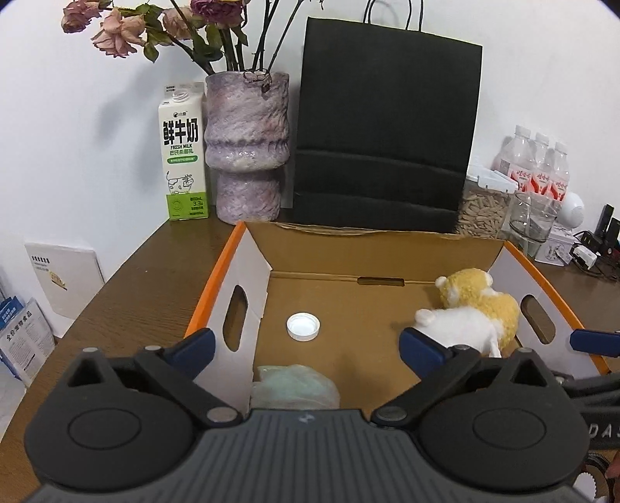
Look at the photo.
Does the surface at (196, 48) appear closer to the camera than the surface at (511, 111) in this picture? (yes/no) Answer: Yes.
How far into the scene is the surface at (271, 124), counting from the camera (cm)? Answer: ~37.7 centimetres.
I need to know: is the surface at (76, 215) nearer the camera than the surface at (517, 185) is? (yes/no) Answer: No.
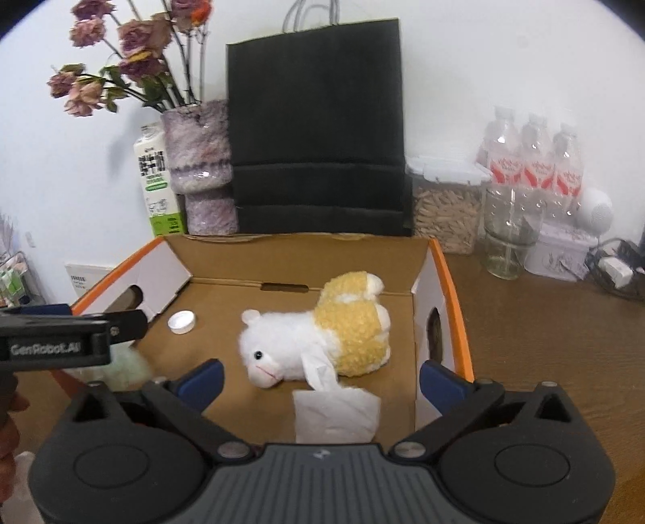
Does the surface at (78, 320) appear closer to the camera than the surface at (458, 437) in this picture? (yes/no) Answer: No.
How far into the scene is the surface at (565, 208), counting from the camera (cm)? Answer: ~35.6 centimetres.
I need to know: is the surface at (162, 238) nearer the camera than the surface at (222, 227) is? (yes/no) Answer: Yes.
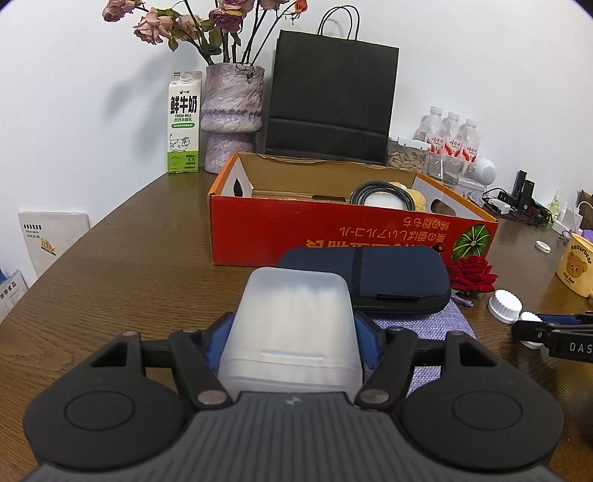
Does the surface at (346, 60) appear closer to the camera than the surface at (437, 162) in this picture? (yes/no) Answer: Yes.
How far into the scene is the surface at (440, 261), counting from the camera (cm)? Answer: ~19.9 centimetres.
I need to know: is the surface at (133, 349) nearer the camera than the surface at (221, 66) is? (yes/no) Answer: Yes.
